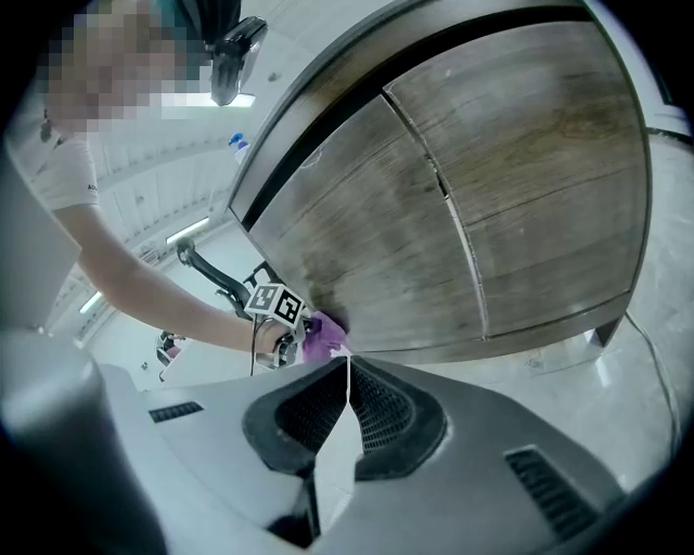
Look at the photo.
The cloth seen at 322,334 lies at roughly 15.8 in from the camera.
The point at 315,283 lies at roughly 14.1 in from the camera.
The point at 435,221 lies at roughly 7.8 in from the camera.
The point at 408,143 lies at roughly 6.1 in from the camera.
